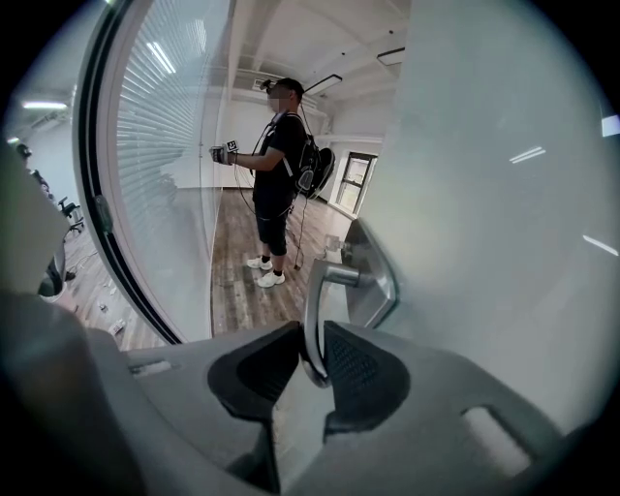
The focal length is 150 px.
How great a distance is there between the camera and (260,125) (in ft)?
10.192

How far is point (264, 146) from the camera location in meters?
0.826

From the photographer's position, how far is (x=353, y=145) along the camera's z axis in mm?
3495

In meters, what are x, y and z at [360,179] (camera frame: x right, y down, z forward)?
(1.319, -1.887, 3.711)

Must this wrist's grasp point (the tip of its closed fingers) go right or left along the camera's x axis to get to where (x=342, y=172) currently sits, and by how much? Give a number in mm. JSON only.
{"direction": "right", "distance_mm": 895}

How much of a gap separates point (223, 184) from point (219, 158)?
11.662 ft

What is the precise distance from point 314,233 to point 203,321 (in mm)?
2075

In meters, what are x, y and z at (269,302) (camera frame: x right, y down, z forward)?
(-0.393, 0.498, 1.272)

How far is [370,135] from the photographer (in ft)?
8.582

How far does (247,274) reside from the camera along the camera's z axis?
148.2cm

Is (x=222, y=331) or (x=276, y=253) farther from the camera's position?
(x=276, y=253)

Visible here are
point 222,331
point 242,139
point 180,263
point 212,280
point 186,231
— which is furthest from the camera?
point 242,139

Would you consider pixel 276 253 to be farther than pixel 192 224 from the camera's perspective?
Yes

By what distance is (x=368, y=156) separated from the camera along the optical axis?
11.025 ft

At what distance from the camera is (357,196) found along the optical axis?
3848mm

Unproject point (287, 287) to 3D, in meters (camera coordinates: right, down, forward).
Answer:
(-0.263, 0.402, 1.477)

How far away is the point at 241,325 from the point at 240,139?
429.0 cm

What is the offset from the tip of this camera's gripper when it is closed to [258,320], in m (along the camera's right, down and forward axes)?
(-0.445, 0.542, 1.000)

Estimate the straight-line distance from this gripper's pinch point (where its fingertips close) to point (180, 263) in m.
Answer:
0.876

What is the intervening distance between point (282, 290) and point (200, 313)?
774 mm

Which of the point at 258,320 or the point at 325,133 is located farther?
the point at 325,133

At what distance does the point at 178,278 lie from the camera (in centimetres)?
57.8

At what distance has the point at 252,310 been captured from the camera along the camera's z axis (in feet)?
3.818

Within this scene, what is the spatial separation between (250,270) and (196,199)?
35.30 inches

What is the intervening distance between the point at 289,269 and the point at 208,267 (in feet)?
2.874

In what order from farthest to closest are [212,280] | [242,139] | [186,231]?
[242,139] → [212,280] → [186,231]

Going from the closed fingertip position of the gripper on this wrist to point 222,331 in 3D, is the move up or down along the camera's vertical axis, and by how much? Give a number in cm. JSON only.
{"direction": "down", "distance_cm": 59.1}
